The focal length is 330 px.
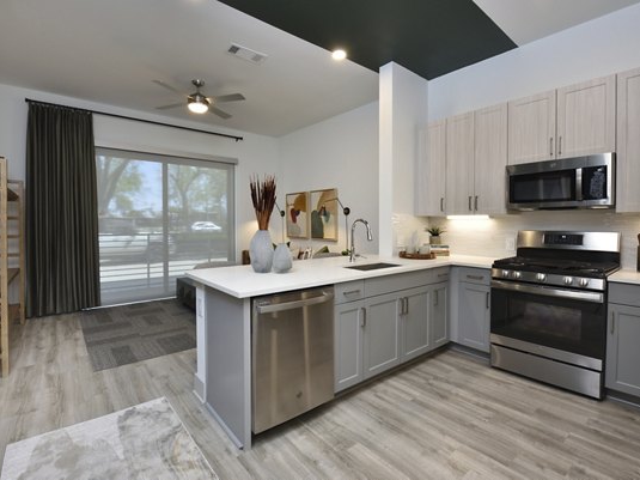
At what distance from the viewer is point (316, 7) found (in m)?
2.55

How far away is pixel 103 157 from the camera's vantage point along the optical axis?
4764mm

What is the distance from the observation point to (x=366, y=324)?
2400 mm

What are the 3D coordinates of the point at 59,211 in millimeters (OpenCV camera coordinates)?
(-3455, -379, 4324)

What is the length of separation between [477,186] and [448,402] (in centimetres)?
196

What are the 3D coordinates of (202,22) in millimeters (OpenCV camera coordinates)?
(-1002, -1859, 2796)

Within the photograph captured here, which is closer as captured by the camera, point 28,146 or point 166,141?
point 28,146

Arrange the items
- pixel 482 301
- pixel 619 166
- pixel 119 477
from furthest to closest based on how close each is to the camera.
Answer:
pixel 482 301, pixel 619 166, pixel 119 477

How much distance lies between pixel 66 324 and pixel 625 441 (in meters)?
5.24

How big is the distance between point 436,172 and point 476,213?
0.62 metres

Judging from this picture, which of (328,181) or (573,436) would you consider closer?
(573,436)

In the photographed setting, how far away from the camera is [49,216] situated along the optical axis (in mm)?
4254

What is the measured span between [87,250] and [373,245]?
399 cm

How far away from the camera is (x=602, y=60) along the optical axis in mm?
2713

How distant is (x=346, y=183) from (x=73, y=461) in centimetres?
435

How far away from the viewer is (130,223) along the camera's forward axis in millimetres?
5003

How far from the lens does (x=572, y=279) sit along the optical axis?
235cm

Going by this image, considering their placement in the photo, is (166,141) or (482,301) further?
(166,141)

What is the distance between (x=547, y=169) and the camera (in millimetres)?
2688

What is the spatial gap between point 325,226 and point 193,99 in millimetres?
2706

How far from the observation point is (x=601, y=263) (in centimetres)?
261

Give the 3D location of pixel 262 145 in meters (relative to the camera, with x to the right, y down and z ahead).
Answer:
(-1.13, -1.86, 6.45)

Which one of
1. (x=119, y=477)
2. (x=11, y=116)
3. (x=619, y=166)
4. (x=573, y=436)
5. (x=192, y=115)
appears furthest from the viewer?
(x=192, y=115)
